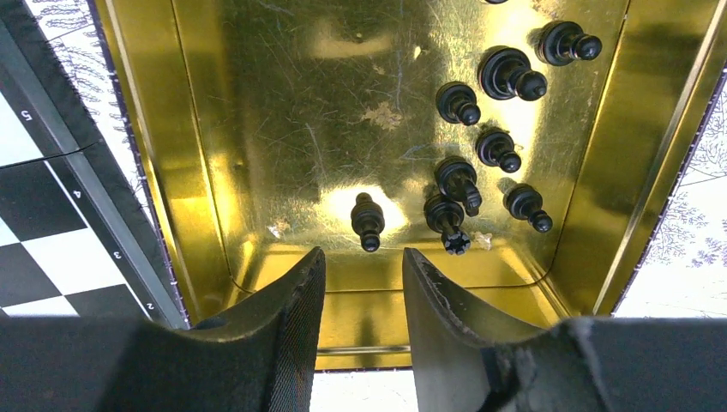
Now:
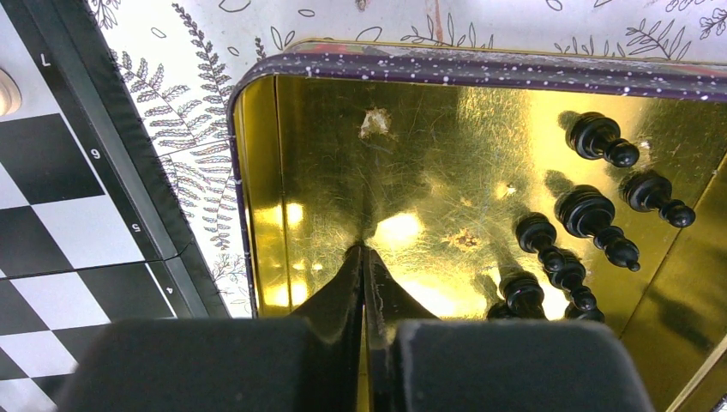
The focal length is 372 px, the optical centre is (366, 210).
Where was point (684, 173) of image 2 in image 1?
[595, 20]
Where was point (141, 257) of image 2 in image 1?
[38, 154]
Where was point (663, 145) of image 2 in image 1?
out of view
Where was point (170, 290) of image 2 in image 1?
[77, 194]
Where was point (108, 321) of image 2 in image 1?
[16, 239]
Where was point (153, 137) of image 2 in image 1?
[38, 17]
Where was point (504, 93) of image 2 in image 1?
out of view
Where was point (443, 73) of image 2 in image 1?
out of view
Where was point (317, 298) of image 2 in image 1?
on the gripper
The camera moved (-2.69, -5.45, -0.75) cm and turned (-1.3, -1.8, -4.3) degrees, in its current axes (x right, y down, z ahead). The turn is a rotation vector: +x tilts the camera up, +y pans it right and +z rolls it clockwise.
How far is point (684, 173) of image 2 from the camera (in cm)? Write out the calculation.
Match in image 1: (595, 20)
Lens distortion: small
Without the rotation = (595, 20) rotated by (1.3, 1.8, 4.3) degrees = (629, 24)
Disparity in y = 24 - 173 = -149 px
Pixels from centre = 24 - 210 = -186 px
Depth = (focal length × move down - pixels from centre × move ahead) / disparity = (372 × (-5.45) - (-186) × (-0.75)) / (-149) = (-2027.4 - 139.5) / (-149) = -2166.9 / (-149) = 14.5 cm
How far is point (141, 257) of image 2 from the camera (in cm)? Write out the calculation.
Match in image 1: (38, 154)
Lens distortion: small
Without the rotation = (38, 154) rotated by (1.3, 1.8, 4.3) degrees = (62, 123)
Disparity in y = 123 - 257 = -134 px
Pixels from centre = 123 - 210 = -87 px
Depth = (focal length × move down - pixels from centre × move ahead) / disparity = (372 × (-5.45) - (-87) × (-0.75)) / (-134) = (-2027.4 - 65.25) / (-134) = -2092.65 / (-134) = 15.6 cm
